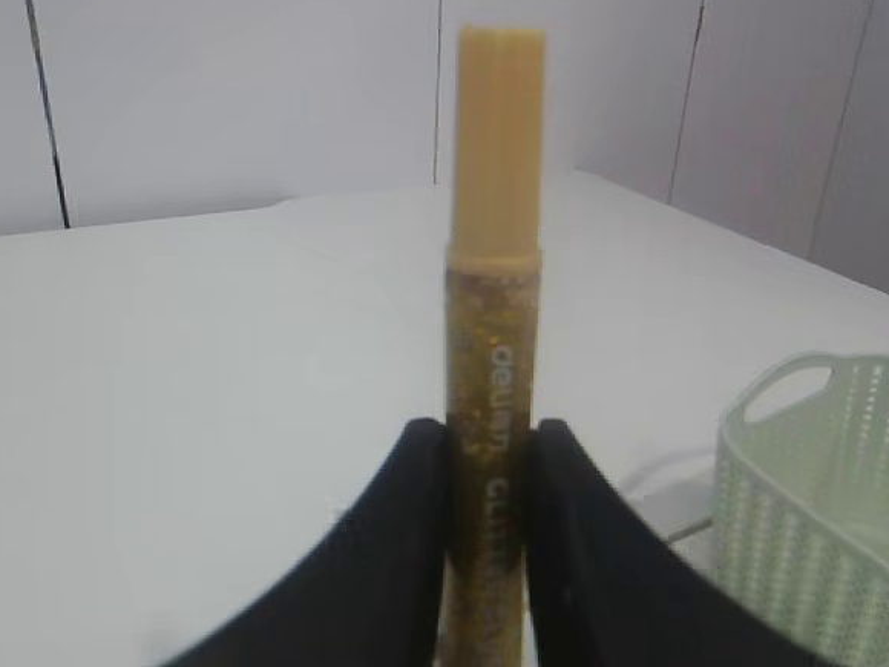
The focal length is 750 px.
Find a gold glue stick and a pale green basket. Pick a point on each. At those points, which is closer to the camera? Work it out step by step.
Gold glue stick: pixel (494, 252), depth ≈ 10.1 cm
Pale green basket: pixel (837, 505), depth ≈ 38.6 cm
Comparison: 10.1 < 38.6
Closer to the camera: gold glue stick
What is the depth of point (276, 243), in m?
0.705
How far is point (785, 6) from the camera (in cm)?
105.8
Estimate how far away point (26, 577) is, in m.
0.328
